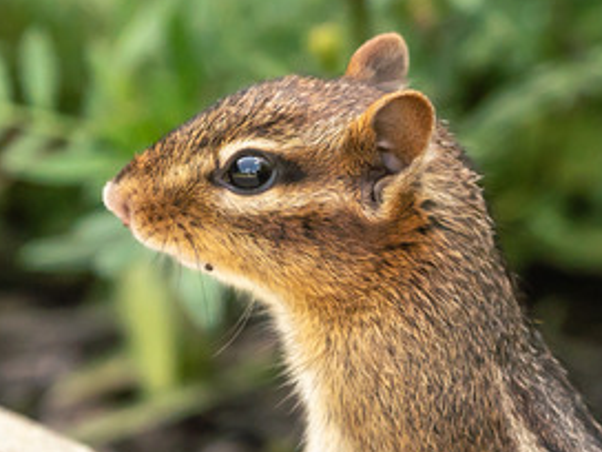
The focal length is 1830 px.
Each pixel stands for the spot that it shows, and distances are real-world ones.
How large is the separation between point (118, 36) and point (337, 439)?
2.29 meters

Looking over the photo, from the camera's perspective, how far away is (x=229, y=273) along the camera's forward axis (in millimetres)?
3082

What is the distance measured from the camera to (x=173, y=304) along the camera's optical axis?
477cm

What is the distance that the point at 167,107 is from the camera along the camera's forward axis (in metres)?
4.29

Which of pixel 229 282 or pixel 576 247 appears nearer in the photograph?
pixel 229 282

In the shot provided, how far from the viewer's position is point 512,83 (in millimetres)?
5164

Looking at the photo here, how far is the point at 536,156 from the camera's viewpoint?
5.05 meters

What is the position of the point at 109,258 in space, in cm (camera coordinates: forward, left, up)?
(394, 41, -7)

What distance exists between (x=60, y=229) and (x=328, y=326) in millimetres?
2699

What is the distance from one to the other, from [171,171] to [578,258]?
6.99ft

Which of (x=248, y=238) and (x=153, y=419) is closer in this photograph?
(x=248, y=238)

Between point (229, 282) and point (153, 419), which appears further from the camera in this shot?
point (153, 419)

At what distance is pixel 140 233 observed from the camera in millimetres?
3135

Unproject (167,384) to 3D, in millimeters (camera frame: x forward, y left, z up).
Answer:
(4723, 346, -410)

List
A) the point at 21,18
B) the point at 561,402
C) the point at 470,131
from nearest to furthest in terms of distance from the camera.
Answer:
1. the point at 561,402
2. the point at 470,131
3. the point at 21,18

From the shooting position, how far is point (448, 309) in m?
2.92

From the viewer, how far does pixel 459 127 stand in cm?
454

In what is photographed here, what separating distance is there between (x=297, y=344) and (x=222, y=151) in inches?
13.6

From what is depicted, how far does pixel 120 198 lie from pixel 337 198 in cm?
40

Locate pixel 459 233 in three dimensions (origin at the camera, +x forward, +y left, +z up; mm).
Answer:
(2977, -258, -13)

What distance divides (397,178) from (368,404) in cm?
37

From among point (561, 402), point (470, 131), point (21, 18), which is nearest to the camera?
point (561, 402)

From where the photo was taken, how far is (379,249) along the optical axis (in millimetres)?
2971
